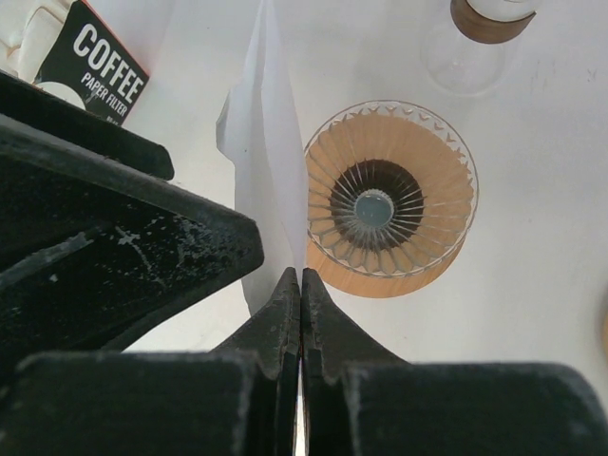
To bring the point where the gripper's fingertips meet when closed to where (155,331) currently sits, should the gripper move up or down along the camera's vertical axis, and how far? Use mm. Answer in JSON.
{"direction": "down", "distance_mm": 86}

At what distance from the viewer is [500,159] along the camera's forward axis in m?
0.41

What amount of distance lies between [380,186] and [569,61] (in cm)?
30.5

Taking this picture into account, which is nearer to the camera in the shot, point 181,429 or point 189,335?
point 181,429

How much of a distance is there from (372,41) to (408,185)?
0.24 m

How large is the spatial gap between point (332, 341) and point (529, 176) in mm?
393

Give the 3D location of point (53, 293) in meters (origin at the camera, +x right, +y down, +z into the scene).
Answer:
(-0.043, 0.011, 0.070)

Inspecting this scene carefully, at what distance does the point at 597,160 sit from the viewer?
0.40 m

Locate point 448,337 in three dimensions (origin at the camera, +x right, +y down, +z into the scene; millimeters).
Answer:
(137, 104, 384)

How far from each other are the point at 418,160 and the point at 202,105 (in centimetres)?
26.6

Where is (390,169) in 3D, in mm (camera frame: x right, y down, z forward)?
(56, -38, 266)

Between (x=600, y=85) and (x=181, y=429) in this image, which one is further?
(x=600, y=85)

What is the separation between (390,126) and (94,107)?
0.29 m

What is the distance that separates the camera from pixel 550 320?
37.9cm

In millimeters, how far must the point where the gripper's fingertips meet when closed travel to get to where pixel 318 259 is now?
113

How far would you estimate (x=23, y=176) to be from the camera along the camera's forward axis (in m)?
0.06

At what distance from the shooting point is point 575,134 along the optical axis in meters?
0.40

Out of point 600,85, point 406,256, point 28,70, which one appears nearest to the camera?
point 406,256

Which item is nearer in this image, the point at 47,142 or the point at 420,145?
the point at 47,142

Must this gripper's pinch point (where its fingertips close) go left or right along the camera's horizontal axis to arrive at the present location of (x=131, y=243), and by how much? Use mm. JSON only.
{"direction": "left", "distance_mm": 31}

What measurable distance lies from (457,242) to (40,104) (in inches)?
8.99

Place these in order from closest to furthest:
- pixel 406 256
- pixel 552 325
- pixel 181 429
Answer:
pixel 181 429
pixel 406 256
pixel 552 325

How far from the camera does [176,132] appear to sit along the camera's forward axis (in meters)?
0.44

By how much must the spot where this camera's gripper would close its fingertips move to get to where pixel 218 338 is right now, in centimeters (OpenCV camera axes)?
(-8.3, 9.1, 25.1)

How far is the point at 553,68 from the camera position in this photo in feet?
1.36

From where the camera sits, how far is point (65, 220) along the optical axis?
68 mm

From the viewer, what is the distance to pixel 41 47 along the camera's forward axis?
0.34m
